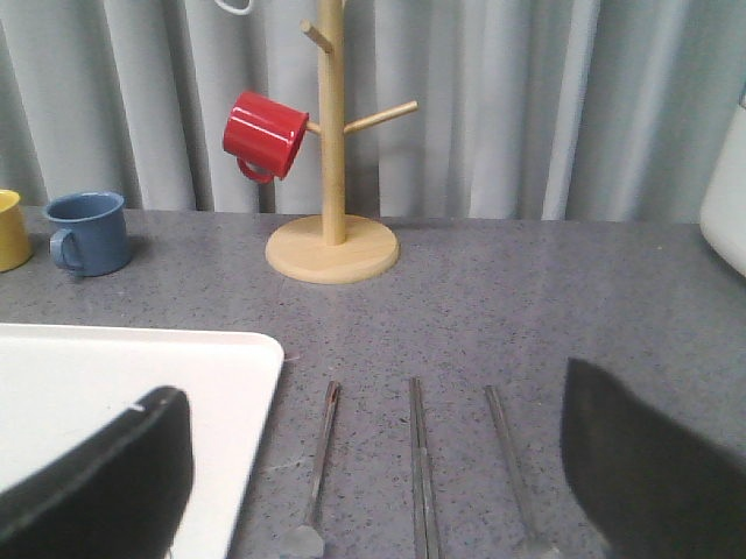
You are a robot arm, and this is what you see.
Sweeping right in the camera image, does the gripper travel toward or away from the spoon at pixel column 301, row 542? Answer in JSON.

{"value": "away from"}

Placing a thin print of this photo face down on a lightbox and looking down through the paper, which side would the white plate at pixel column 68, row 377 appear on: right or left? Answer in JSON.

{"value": "right"}

